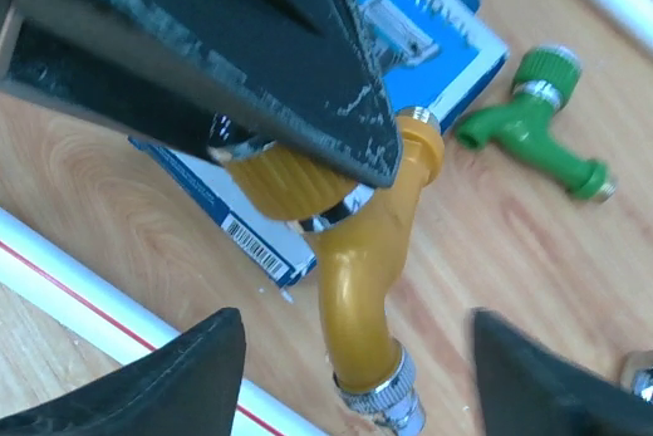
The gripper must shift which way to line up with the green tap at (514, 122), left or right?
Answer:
right
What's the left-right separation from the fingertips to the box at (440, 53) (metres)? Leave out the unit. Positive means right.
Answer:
0.052
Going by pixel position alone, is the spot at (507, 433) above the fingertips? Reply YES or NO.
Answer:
NO
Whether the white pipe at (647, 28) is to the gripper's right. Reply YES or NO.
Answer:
YES
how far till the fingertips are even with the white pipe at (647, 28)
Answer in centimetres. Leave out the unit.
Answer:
29.6
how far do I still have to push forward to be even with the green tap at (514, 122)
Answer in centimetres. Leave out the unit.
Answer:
18.9
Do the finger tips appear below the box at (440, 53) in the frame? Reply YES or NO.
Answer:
YES
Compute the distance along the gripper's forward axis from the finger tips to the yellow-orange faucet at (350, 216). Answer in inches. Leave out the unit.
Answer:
0.5
